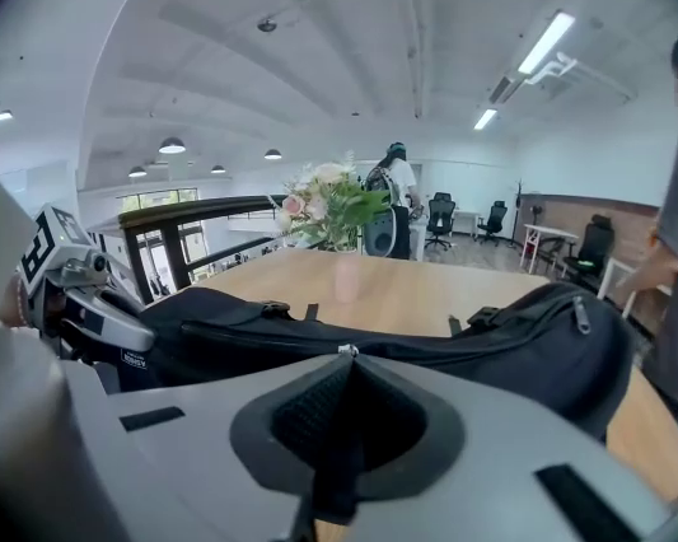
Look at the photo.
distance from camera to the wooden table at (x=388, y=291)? 0.51 meters
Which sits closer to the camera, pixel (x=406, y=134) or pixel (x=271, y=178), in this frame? pixel (x=406, y=134)
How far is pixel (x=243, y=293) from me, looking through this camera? 0.52 meters
